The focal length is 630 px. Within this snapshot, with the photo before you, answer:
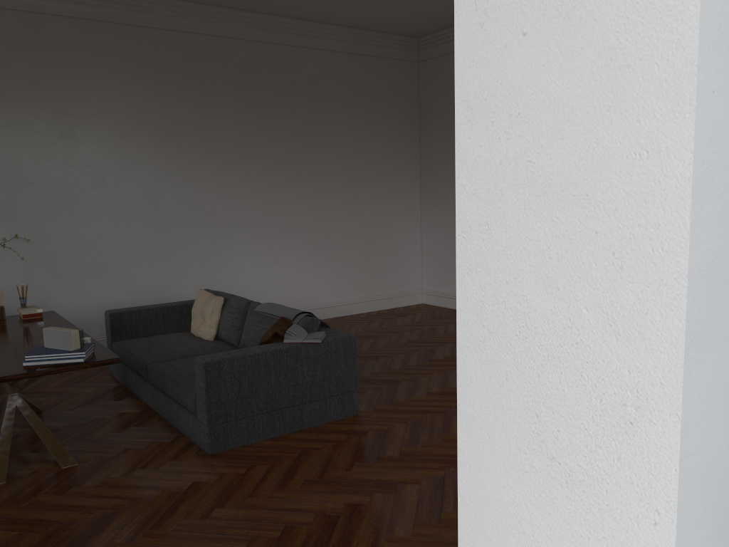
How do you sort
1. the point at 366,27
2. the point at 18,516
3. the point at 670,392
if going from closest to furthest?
the point at 670,392, the point at 18,516, the point at 366,27

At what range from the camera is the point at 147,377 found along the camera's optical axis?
17.4 feet

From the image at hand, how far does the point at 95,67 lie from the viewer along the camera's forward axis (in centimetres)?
686

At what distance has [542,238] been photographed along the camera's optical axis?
69 centimetres

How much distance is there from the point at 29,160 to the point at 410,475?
17.3 ft

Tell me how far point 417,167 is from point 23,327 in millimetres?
6197

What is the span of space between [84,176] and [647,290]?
7.23 meters

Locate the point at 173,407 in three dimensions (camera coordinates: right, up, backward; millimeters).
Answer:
(-1449, -908, -4786)

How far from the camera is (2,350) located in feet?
13.7

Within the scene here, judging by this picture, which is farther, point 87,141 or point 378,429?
point 87,141

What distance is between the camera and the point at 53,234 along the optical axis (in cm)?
678

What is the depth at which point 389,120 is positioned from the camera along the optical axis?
9230 millimetres

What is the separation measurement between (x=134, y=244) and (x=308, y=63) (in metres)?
3.31

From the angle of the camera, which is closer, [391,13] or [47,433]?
[47,433]

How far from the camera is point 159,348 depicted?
5.69 m

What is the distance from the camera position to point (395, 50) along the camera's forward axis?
9118 mm

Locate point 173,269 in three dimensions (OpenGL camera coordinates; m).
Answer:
(-2.30, 0.21, -7.58)

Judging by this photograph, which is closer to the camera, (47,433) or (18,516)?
(18,516)

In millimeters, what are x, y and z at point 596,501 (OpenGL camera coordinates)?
(248, -228, -673)

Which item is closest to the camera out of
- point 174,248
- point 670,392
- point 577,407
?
point 670,392

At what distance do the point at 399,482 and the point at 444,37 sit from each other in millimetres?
6987

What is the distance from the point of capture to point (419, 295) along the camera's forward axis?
9891mm

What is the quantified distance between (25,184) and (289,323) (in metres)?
3.62
